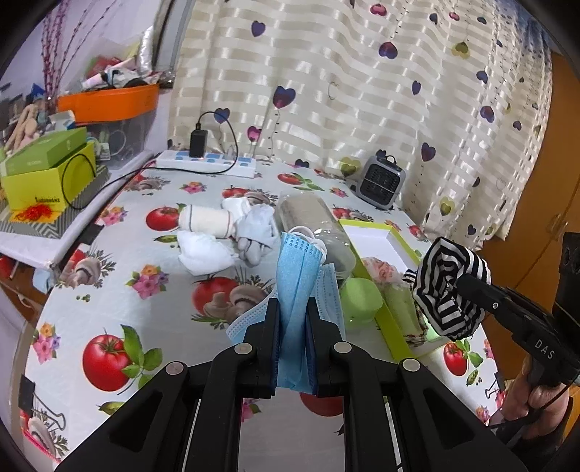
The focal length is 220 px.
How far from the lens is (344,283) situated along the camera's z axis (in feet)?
0.843

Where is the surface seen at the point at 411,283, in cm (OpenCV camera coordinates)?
(20.0, 6.0, 32.6)

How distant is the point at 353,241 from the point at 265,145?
0.394 metres

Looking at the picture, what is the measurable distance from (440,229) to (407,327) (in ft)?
2.363

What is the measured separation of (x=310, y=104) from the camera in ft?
1.692

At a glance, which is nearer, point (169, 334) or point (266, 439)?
point (266, 439)

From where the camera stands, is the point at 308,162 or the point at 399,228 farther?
the point at 308,162

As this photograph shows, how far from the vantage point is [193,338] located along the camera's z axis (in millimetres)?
213

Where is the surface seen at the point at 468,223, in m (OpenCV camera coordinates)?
(0.836, -0.108, 0.793)

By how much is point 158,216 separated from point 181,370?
347 millimetres

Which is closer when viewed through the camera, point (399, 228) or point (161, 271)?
point (161, 271)

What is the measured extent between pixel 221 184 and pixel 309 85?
0.347m

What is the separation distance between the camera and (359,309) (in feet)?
0.765

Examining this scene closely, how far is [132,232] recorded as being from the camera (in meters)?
0.295

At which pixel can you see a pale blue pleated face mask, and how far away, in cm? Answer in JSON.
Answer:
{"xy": [297, 276], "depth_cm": 11.5}

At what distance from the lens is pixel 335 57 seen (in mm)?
421

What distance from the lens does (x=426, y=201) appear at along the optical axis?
2.163 ft

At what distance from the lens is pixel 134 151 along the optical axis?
0.488m
